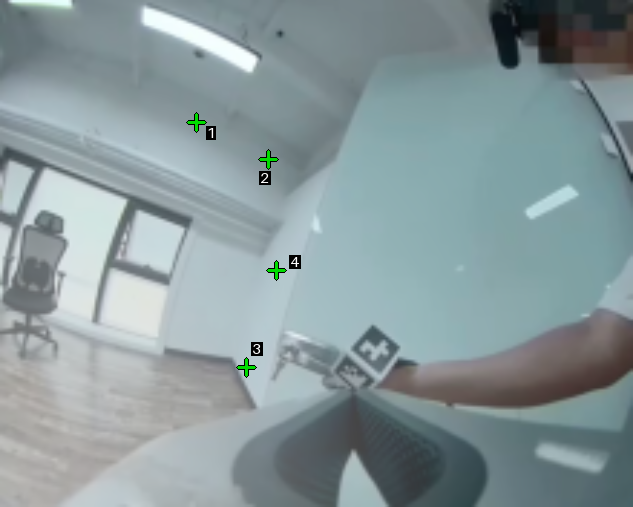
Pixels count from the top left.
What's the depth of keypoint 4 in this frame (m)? 2.20 meters
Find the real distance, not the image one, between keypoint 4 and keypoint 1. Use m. 2.17 meters
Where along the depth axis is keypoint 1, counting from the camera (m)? 2.37 meters
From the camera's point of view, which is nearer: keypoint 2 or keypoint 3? keypoint 3
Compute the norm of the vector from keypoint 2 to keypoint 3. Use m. 2.68 meters
